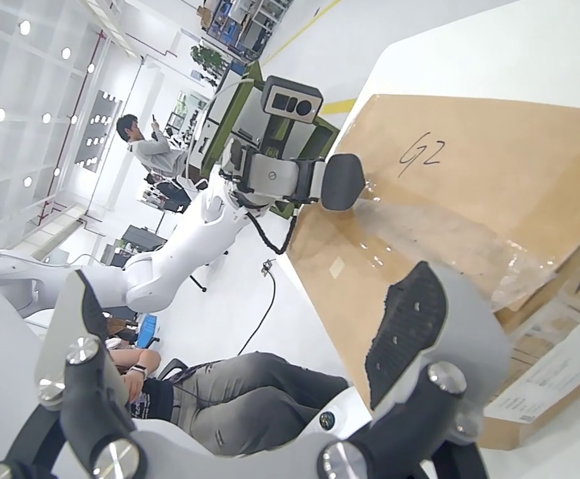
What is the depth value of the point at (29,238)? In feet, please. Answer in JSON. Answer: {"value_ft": 17}
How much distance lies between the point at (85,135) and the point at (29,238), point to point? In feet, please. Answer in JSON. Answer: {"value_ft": 8}
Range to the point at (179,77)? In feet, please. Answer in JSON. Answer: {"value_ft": 21}
